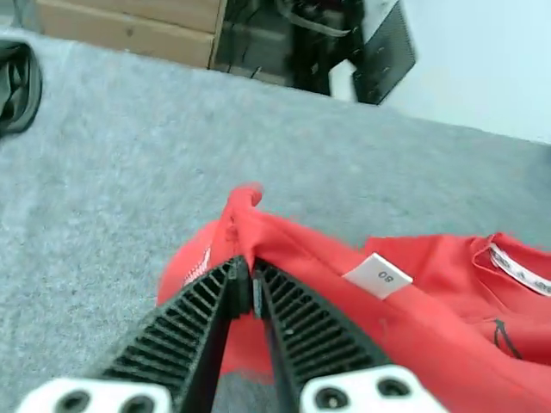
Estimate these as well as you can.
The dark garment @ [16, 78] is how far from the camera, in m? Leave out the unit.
0.404
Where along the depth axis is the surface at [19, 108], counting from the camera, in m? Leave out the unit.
0.394
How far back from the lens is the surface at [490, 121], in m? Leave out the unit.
0.758
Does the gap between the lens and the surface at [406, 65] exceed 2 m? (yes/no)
no
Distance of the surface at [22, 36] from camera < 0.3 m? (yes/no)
no
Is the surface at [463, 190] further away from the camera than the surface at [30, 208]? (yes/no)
yes
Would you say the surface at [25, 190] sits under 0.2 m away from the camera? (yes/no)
no
